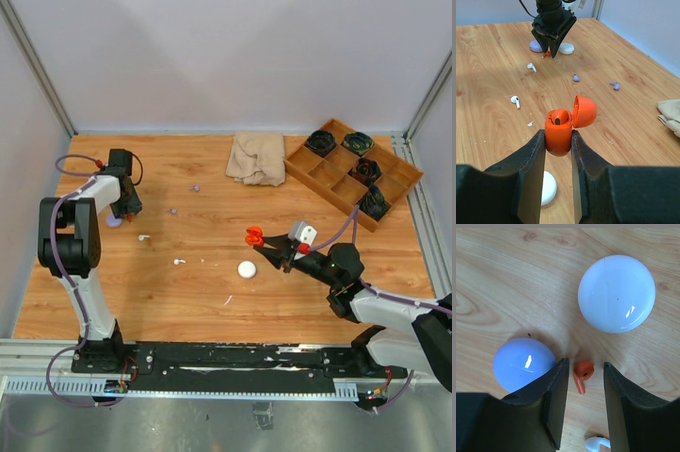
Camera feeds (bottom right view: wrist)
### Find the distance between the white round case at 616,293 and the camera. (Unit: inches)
4.3 in.

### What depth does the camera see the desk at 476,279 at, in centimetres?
13.8 cm.

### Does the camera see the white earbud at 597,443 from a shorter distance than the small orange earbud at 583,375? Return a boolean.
False

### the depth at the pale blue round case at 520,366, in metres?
0.136 m.

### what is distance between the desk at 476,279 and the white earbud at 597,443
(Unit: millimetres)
178 mm.

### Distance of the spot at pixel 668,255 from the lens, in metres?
0.114 m.

